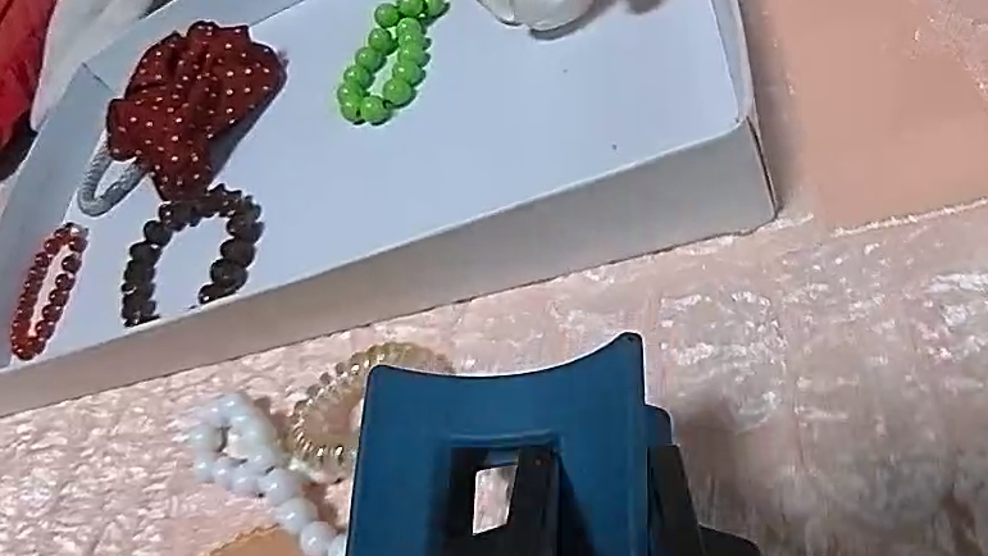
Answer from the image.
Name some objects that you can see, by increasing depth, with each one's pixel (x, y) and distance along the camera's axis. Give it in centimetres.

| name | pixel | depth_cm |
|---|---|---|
| black bead bracelet | [240, 213] | 25.9 |
| dark red scrunchie | [191, 86] | 29.7 |

